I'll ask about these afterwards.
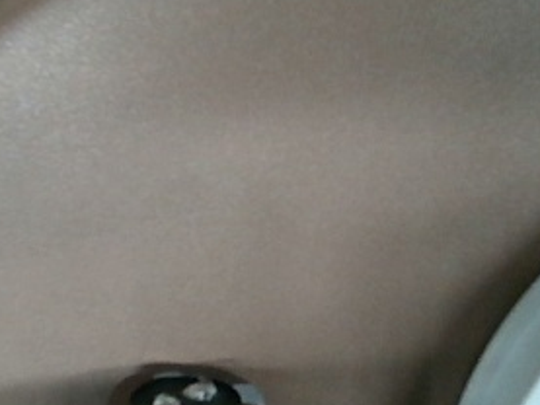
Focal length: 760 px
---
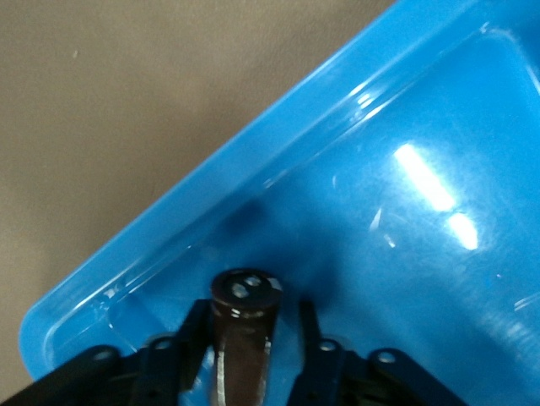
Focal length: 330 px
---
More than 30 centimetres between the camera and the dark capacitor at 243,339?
No.
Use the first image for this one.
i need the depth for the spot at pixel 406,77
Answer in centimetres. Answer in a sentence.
It's 14.1 centimetres away.
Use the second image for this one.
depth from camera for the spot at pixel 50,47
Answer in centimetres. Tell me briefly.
Around 12.8 centimetres.
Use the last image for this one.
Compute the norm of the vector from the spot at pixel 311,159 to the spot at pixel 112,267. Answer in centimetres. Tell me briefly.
approx 8.7 centimetres
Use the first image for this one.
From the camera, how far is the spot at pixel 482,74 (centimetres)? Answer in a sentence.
The camera is 14.0 centimetres from the spot at pixel 482,74.
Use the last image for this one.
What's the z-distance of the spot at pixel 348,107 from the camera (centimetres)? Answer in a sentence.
That's 12.0 centimetres.
